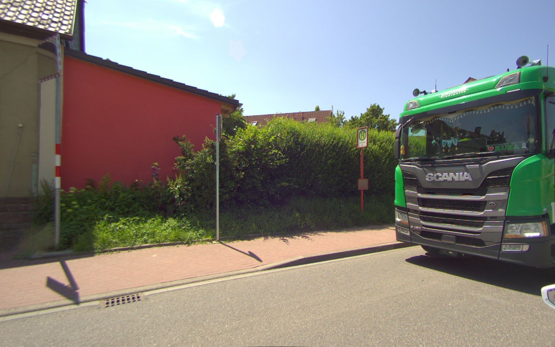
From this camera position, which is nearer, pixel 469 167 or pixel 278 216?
pixel 469 167

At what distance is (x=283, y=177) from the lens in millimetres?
8639

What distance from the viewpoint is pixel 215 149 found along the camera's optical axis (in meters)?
6.45

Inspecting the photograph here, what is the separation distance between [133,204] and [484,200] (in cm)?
730

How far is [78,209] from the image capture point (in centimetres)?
617

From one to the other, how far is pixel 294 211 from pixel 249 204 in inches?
51.8

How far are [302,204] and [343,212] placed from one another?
4.58 ft

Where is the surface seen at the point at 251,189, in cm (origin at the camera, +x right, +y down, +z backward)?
(-82, 40, -827)

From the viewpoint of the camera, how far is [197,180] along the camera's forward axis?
7.46 m

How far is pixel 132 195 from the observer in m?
7.34

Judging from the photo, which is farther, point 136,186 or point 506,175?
point 136,186

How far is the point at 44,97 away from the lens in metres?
6.96

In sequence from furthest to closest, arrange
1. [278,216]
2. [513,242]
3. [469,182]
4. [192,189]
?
[278,216] → [192,189] → [469,182] → [513,242]

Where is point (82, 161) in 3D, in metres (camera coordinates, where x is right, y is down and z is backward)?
(-5.29, -0.37, -7.66)

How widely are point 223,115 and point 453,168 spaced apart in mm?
7549

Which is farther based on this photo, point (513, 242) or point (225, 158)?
point (225, 158)

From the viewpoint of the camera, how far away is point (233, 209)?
25.9 ft

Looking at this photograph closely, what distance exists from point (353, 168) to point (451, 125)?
3.63 meters

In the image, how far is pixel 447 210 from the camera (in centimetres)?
528

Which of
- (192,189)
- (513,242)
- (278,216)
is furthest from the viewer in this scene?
(278,216)

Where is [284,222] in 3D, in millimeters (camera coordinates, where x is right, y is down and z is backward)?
(144, 1212, -7588)

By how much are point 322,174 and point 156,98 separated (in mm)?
5628

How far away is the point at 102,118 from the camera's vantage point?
7902 mm
